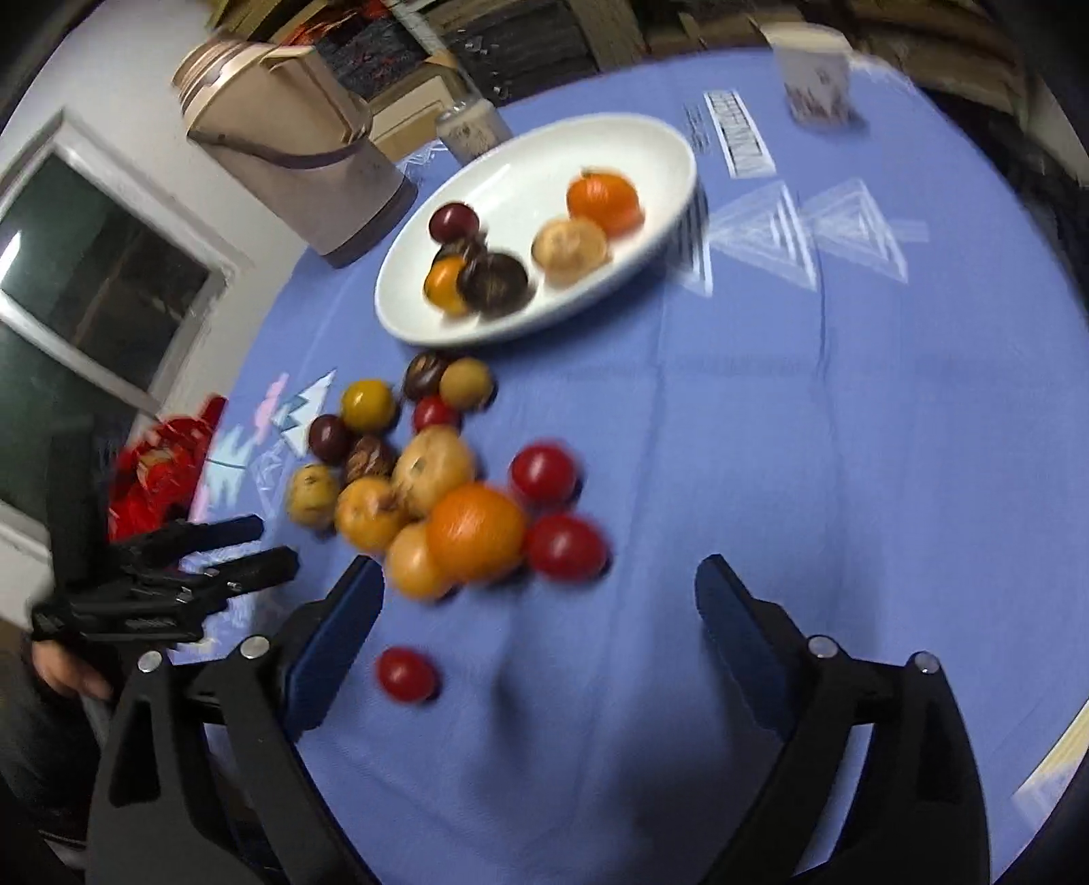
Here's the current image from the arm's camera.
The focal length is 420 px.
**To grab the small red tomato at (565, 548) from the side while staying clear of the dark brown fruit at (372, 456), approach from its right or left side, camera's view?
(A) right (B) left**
(A)

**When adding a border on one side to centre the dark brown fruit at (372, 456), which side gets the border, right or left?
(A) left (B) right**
(A)

